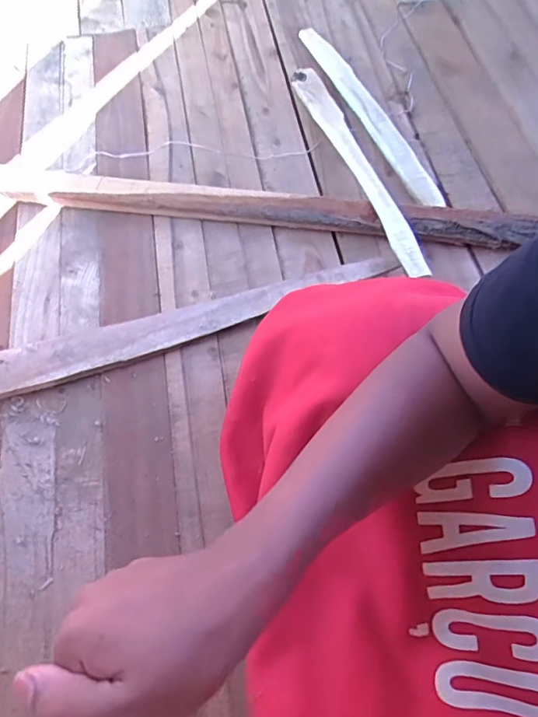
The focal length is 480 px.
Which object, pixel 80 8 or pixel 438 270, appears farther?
pixel 80 8

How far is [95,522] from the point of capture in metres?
0.537

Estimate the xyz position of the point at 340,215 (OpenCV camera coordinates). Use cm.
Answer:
(10.3, -20.8, 70.0)

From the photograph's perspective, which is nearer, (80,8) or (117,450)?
(117,450)

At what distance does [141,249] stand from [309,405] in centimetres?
39.0

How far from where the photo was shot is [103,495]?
1.801ft

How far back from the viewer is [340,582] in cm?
44.7

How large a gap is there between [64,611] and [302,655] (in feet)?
0.807

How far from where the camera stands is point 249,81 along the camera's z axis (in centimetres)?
86.3

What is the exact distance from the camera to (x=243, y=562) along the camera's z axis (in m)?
0.258

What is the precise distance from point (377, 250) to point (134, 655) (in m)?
0.594

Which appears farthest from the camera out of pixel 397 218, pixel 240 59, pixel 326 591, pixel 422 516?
pixel 240 59

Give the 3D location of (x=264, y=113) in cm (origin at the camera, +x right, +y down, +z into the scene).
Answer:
(-0.7, -42.2, 83.2)

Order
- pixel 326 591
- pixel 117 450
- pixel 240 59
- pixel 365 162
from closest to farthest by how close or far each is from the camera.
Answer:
1. pixel 326 591
2. pixel 117 450
3. pixel 365 162
4. pixel 240 59

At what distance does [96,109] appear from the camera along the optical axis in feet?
2.738

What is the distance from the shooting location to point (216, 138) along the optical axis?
2.620 ft

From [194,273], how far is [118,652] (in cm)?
52.1

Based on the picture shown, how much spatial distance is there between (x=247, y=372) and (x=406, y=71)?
0.693 m

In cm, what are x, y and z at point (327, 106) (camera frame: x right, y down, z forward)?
(9.6, -41.3, 79.1)

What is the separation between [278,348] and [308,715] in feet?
1.094

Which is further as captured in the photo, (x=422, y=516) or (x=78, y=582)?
(x=78, y=582)

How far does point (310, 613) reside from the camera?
1.460 ft

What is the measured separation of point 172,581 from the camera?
257mm
